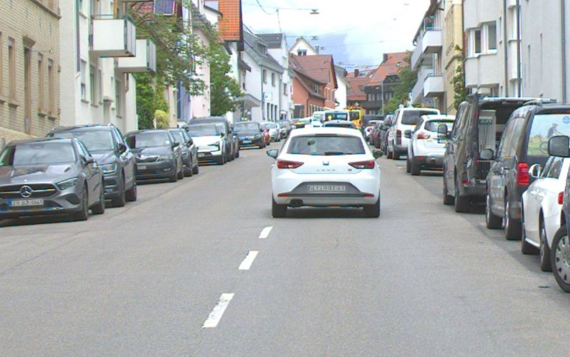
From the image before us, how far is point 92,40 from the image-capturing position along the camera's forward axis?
231 ft

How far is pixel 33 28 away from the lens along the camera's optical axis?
56.7 meters

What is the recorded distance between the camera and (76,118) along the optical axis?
214 ft

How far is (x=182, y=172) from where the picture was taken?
2247 inches

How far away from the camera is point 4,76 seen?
52679 mm

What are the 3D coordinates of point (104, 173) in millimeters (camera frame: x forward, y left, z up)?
(36662, 3094, 86)

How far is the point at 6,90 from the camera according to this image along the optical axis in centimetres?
5268

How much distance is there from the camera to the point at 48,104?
60.0m

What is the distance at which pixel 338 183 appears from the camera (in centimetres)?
3291

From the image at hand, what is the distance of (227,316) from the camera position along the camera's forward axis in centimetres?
1743
